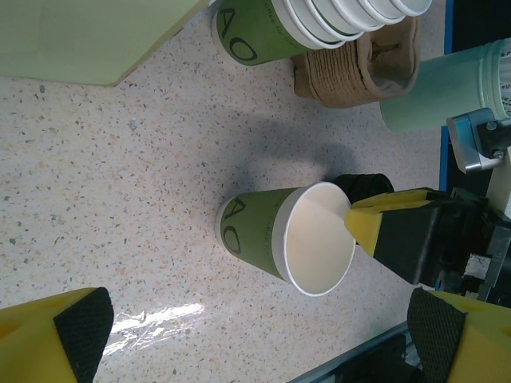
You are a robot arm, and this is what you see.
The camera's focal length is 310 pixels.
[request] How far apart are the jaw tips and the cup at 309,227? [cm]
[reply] 20 cm away.
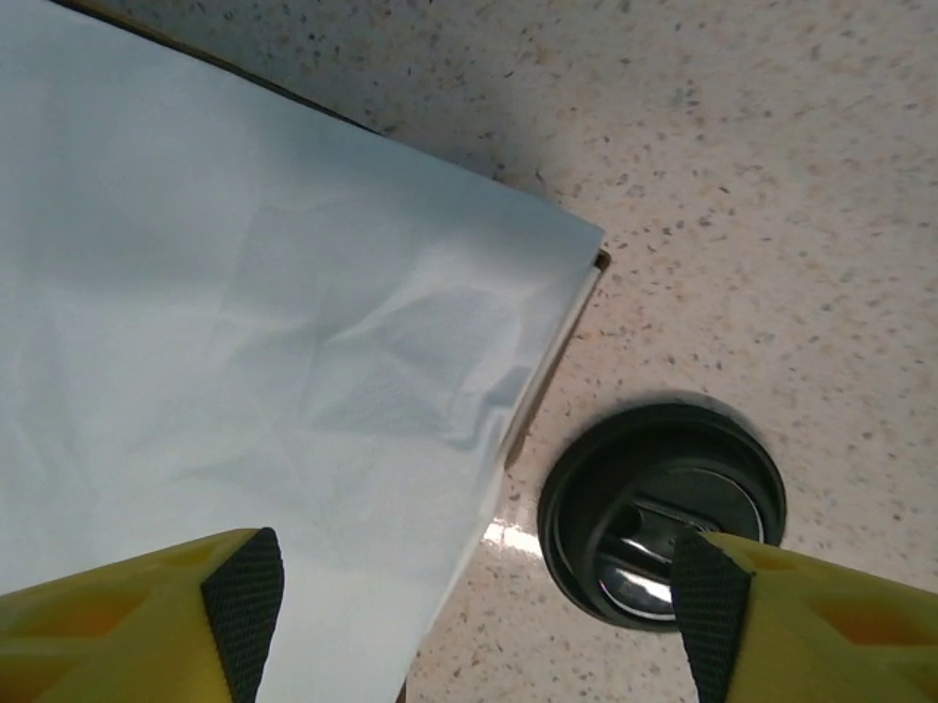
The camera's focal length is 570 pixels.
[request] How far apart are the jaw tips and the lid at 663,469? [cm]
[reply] 12 cm away.
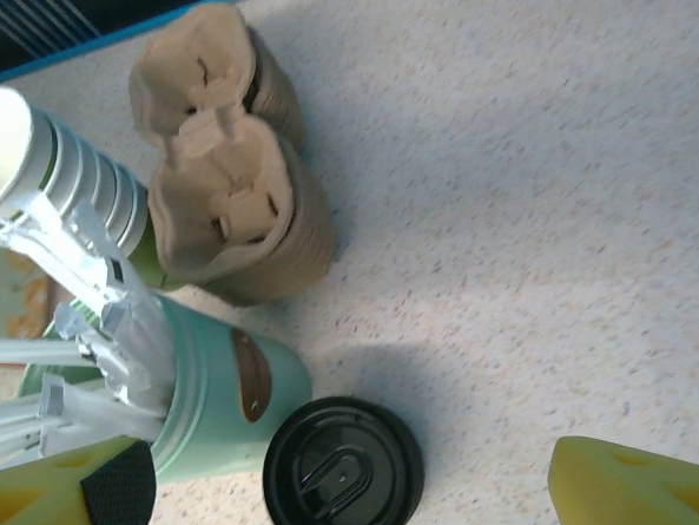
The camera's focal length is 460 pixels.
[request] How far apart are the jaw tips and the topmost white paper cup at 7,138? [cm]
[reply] 32 cm away.
